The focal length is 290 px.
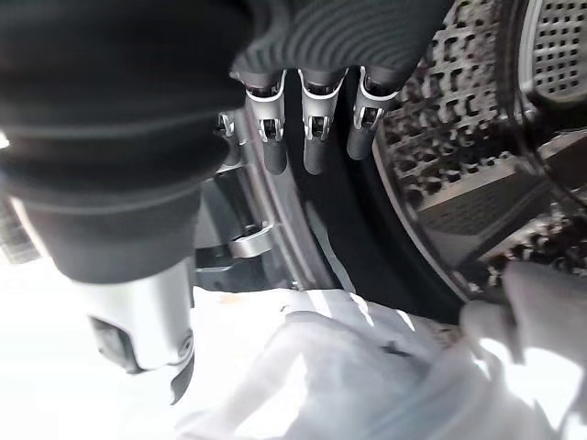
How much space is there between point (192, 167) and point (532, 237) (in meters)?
0.451

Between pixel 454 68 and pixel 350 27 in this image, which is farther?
pixel 454 68

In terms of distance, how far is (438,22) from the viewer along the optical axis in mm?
67

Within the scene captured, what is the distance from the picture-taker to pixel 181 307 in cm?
8.4

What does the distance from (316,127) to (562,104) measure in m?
0.442

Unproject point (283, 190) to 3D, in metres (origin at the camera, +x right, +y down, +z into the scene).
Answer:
(0.003, -0.031, 0.205)

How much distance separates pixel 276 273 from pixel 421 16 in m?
0.176

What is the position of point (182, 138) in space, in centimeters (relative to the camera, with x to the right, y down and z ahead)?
(-1.9, -1.8, 5.6)

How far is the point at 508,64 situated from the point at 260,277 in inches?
16.31

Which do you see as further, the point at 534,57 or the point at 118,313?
the point at 534,57

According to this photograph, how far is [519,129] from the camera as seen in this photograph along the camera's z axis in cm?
39.0

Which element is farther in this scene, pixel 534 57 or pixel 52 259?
pixel 534 57

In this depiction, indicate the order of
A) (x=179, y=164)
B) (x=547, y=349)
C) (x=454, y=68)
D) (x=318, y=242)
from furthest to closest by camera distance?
(x=454, y=68) → (x=318, y=242) → (x=547, y=349) → (x=179, y=164)

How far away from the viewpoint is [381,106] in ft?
0.399

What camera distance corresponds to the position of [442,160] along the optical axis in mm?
361

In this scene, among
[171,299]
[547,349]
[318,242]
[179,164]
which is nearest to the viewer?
[179,164]

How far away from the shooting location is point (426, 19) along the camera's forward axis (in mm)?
64

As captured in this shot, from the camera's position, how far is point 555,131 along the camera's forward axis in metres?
0.384

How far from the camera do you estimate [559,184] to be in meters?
0.384

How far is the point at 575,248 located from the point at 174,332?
481 mm

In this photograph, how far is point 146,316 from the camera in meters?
0.078

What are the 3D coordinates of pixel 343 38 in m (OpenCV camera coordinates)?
(0.014, -0.043, 0.064)

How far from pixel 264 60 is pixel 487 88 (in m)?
0.429
